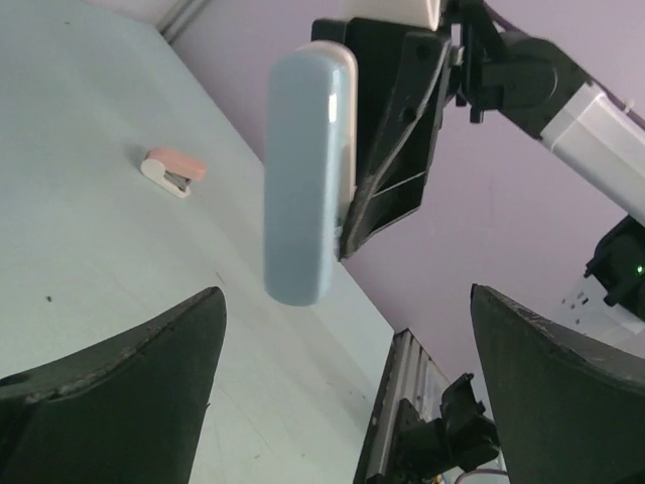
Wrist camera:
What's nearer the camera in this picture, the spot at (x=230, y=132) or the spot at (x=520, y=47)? spot at (x=520, y=47)
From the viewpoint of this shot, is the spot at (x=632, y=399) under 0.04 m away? No.
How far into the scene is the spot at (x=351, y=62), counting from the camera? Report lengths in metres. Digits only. 0.180
